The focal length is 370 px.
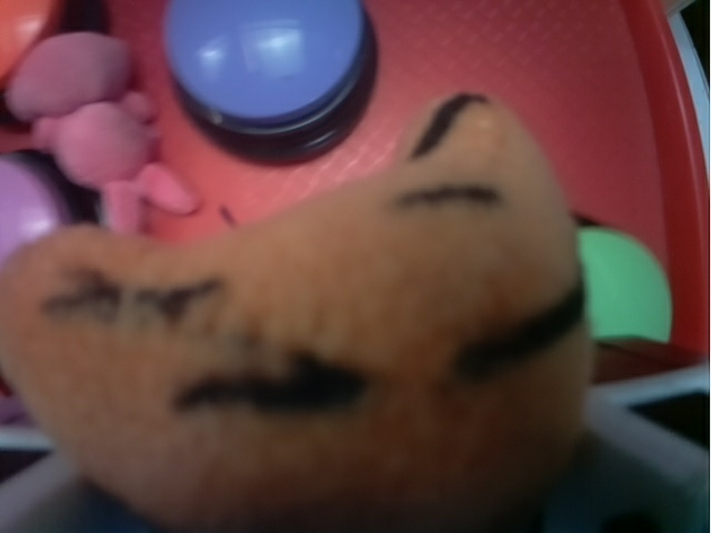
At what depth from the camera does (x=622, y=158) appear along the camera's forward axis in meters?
0.156

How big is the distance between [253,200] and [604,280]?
14.0cm

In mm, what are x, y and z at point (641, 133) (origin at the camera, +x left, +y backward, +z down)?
(-140, -155, -63)

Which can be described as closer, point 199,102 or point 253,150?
point 199,102

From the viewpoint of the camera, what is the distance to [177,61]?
124mm

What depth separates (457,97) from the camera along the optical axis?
0.510ft

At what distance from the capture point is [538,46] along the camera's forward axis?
0.154 metres

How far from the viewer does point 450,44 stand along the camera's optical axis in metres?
0.155

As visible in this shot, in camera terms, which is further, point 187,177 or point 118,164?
point 187,177

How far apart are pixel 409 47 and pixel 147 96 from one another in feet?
0.387

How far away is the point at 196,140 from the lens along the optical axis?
15.9 centimetres

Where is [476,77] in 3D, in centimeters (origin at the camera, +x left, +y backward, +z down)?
(-6.0, -15.5, -8.5)

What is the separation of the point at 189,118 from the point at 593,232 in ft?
0.553

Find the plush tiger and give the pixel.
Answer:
[300, 356]

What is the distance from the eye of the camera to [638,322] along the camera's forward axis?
123mm

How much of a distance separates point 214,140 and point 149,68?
4.8 centimetres

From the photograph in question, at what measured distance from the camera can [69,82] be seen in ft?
0.414
